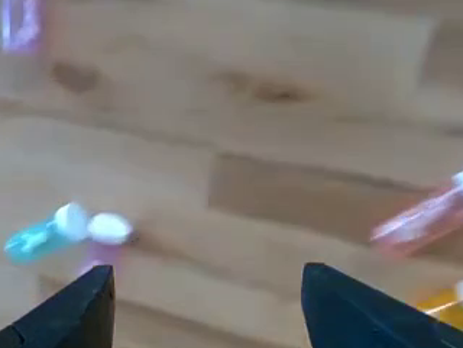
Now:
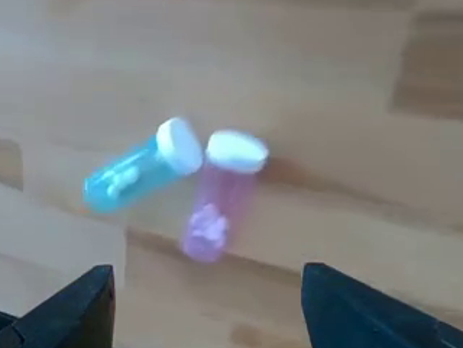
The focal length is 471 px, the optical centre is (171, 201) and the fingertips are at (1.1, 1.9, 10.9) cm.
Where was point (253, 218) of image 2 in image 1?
[125, 272]
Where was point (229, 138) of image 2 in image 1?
[106, 219]
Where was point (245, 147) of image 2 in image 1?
[116, 225]
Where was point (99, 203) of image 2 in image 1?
[16, 256]
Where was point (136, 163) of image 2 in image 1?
[46, 229]
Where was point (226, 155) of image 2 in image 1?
[102, 231]
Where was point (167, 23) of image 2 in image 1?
[66, 141]
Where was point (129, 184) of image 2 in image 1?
[41, 243]
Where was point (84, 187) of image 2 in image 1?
[6, 244]
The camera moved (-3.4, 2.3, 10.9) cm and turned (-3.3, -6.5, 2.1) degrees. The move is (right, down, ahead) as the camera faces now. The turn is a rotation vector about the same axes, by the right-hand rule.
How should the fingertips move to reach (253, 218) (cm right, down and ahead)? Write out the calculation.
Match in image 1: (125, 272)
Lens distortion: small
Without the rotation = (125, 272) rotated by (3.3, 6.5, -2.1) degrees = (181, 245)
Shift in x = 181 − 253 = -72 px
Pixels from centre = 181 − 171 = 10 px
Depth = (focal length × move right − pixels from centre × move ahead) ÷ shift = (471 × (-3.4) − 10 × 10.9) ÷ (-72) = (-1601.4 − 109) ÷ (-72) = -1710.4 ÷ (-72) = 23.8 cm
Right of the camera = (x − centre x) × depth ÷ focal length = (253 − 171) × 23.8 ÷ 471 = 4.1 cm
Down from the camera = (y − centre y) × depth ÷ focal length = (218 − 201) × 23.8 ÷ 471 = 0.9 cm
Offset = (right, down, depth) − fingertips = (4.1, 0.9, 23.8) − (1.1, 1.9, 10.9) = (3.0, -1.0, 12.9) cm
Between the fingers? no
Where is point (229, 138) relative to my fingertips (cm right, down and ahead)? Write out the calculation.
Match in image 1: (106, 219)
Lens distortion: small
Without the rotation = (106, 219) rotated by (3.3, 6.5, -2.1) degrees = (160, 193)
Shift in x = 160 − 229 = -69 px
Pixels from centre = 160 − 171 = -11 px
Depth = (focal length × move right − pixels from centre × move ahead) ÷ shift = (471 × (-3.4) − (-11) × 10.9) ÷ (-69) = (-1601.4 − (-119.9)) ÷ (-69) = -1481.5 ÷ (-69) = 21.5 cm
Right of the camera = (x − centre x) × depth ÷ focal length = (229 − 171) × 21.5 ÷ 471 = 2.6 cm
Down from the camera = (y − centre y) × depth ÷ focal length = (138 − 201) × 21.5 ÷ 471 = -2.9 cm
Offset = (right, down, depth) − fingertips = (2.6, -2.9, 21.5) − (1.1, 1.9, 10.9) = (1.5, -4.8, 10.6) cm
Between the fingers? no
